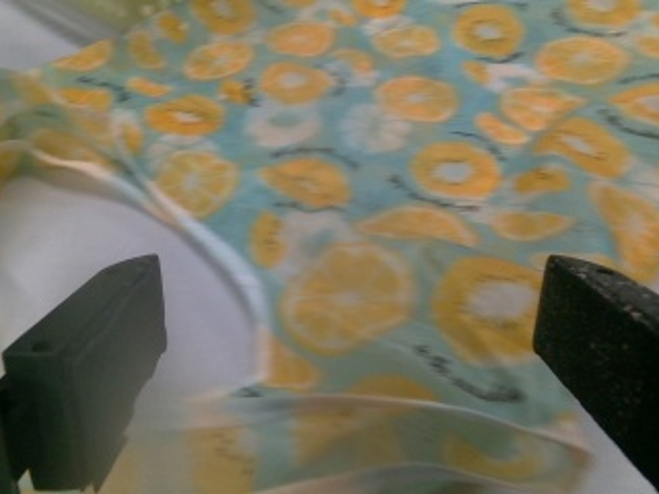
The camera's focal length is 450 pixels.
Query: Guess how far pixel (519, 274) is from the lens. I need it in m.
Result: 0.143
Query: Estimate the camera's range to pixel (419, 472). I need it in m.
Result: 0.127
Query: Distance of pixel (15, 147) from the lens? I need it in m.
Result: 0.225
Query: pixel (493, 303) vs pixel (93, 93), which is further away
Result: pixel (93, 93)
